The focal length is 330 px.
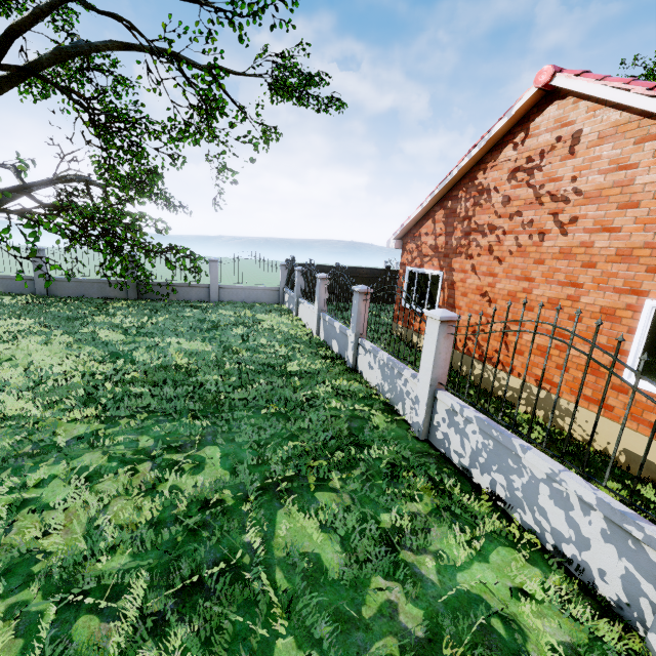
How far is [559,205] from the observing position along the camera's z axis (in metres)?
6.51

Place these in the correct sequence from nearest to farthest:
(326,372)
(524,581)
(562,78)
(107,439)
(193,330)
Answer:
(524,581) < (107,439) < (562,78) < (326,372) < (193,330)

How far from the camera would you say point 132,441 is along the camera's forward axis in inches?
209

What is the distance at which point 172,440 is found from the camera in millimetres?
5418

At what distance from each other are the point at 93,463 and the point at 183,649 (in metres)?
3.05

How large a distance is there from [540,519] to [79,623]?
191 inches

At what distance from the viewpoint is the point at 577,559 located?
11.7 feet

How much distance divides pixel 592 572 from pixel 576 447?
121 inches

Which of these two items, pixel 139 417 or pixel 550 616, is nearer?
pixel 550 616

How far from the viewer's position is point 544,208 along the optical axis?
6793mm

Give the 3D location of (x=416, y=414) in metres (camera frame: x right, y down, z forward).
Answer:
(1.65, 1.61, 6.11)

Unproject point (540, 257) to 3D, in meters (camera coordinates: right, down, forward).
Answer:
(4.47, -1.47, 6.89)

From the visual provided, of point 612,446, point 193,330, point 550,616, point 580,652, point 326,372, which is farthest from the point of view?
point 193,330

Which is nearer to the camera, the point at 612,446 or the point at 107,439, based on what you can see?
the point at 107,439

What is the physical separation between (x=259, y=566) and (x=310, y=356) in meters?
6.54

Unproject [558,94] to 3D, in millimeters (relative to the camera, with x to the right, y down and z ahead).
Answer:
(4571, -4632, 6516)

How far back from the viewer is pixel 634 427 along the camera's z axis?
17.6 feet

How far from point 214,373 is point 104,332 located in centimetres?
567

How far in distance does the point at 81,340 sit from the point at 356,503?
943 cm

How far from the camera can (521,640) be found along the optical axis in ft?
9.53

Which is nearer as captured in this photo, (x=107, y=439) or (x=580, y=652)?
(x=580, y=652)

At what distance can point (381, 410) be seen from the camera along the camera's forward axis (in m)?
7.00

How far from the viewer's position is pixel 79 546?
3490 millimetres
